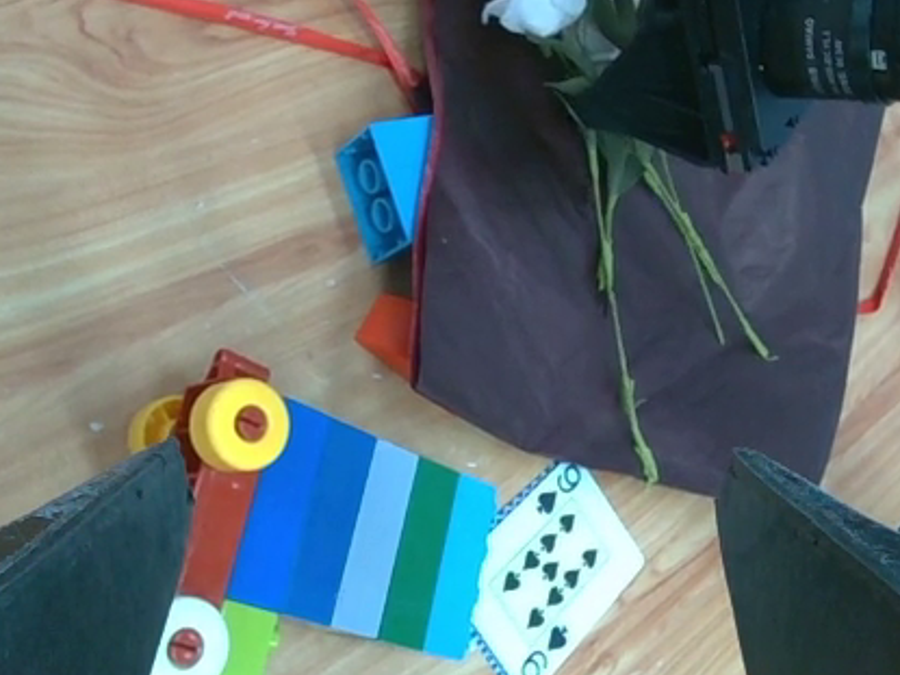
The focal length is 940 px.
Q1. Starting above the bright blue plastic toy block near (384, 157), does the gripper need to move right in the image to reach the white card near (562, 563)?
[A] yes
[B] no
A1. [A] yes

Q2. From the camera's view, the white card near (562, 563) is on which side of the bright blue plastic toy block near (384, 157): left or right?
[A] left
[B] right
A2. [B] right

